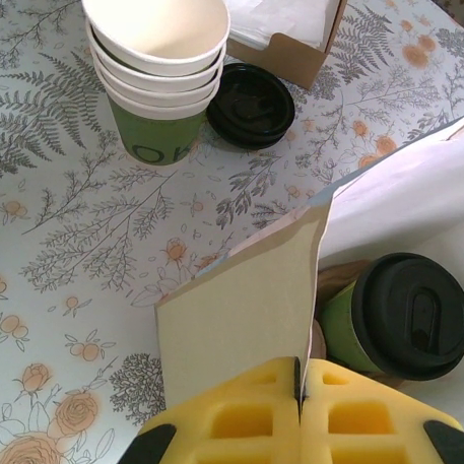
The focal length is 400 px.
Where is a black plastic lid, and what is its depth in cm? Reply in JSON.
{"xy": [410, 315], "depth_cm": 25.6}
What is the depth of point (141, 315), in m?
0.325
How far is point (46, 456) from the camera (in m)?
0.273
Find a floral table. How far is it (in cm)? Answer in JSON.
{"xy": [55, 244], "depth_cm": 32.3}
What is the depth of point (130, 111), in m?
0.280
